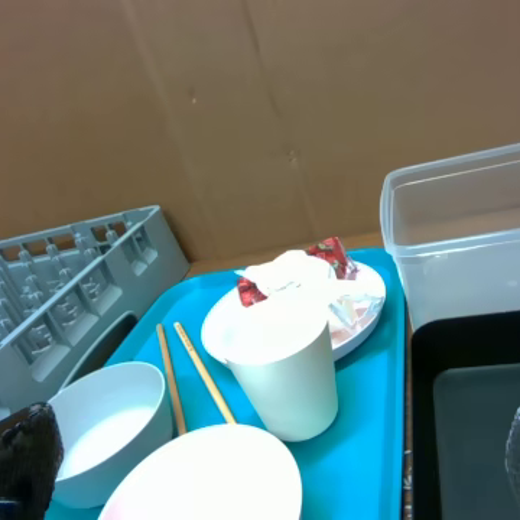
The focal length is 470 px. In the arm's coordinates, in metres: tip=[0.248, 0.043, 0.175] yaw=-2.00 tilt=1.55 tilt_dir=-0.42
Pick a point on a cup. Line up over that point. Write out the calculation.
Cup: at (280, 358)
Where the gripper would land: below the image
Error right in the image ~ -0.034 m
Error up in the image ~ 0.173 m
Image right, in the arm's axes = (cos(yaw), sin(yaw)) = (cos(-2.00), sin(-2.00)) = (-0.416, -0.909)
Image up, in the arm's axes = (-sin(yaw), cos(yaw)) = (0.909, -0.416)
Move = error right * image right + error up * image up = -0.034 * (-0.416, -0.909) + 0.173 * (0.909, -0.416) = (0.171, -0.041) m
Goal = tip + move = (0.248, 0.043) + (0.171, -0.041) = (0.419, 0.002) m
Length of the move = sqrt(0.171**2 + (-0.041)**2) = 0.176 m
Lined up before the move (within 0.02 m)? 0.176 >= 0.02, so no
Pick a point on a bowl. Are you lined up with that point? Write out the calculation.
Bowl: at (220, 474)
Where the gripper would land: below the image
Error right in the image ~ -0.093 m
Error up in the image ~ 0.146 m
Image right, in the arm's axes = (cos(yaw), sin(yaw)) = (cos(-2.00), sin(-2.00)) = (-0.416, -0.909)
Image up, in the arm's axes = (-sin(yaw), cos(yaw)) = (0.909, -0.416)
Move = error right * image right + error up * image up = -0.093 * (-0.416, -0.909) + 0.146 * (0.909, -0.416) = (0.171, 0.024) m
Goal = tip + move = (0.248, 0.043) + (0.171, 0.024) = (0.419, 0.067) m
Length of the move = sqrt(0.171**2 + 0.024**2) = 0.173 m
Lined up (within 0.02 m)? 0.173 >= 0.02, so no
